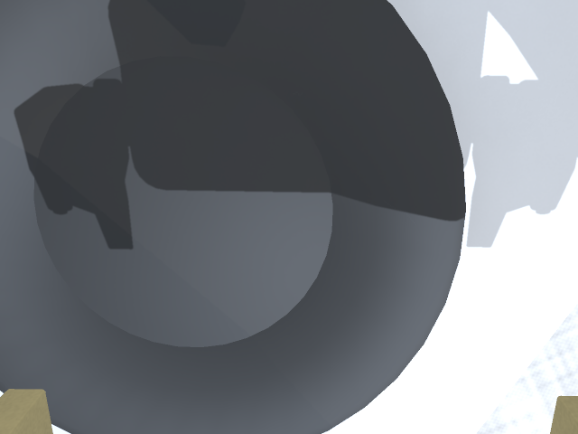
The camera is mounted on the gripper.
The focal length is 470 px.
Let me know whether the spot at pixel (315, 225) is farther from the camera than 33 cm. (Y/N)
N
